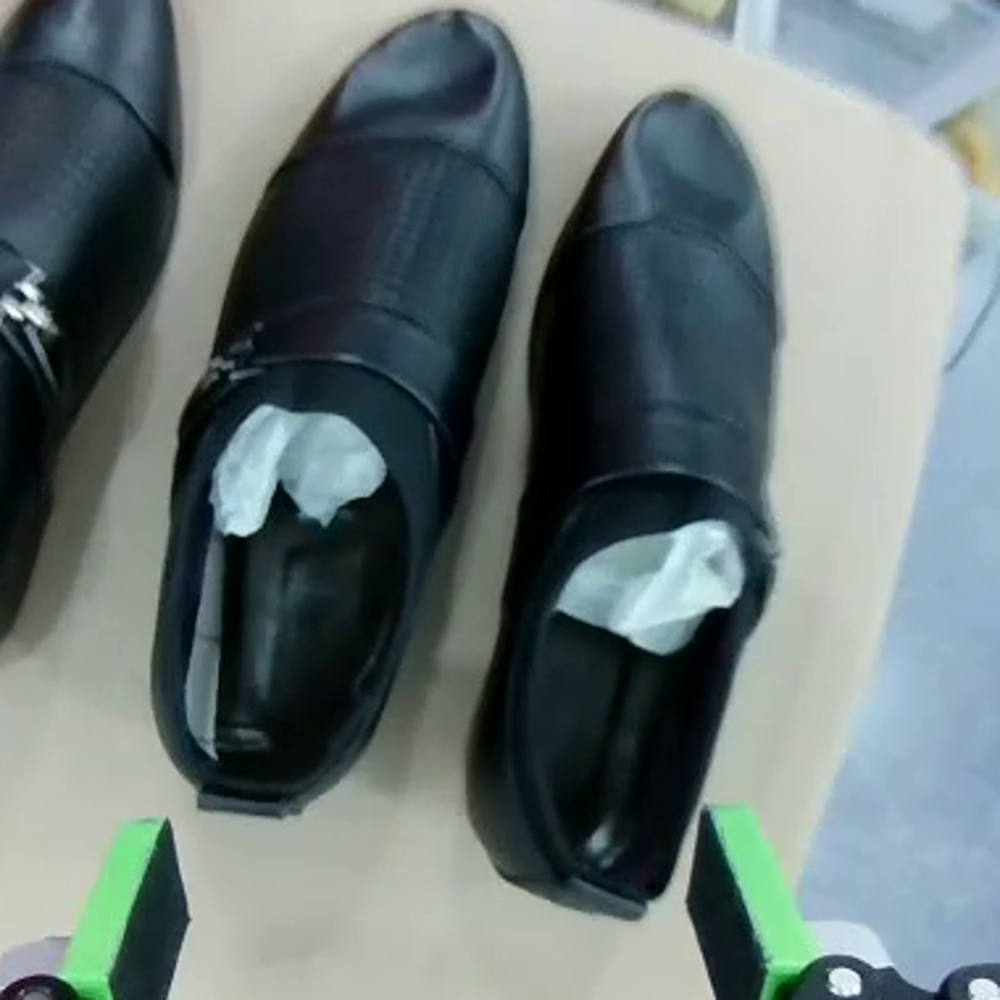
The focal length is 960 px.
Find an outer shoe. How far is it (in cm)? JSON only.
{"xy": [643, 517], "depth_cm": 23.8}
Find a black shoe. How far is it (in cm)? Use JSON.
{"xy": [6, 277], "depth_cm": 24.0}
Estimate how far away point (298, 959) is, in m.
0.338
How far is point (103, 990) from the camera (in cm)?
9.2
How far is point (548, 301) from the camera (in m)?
0.312
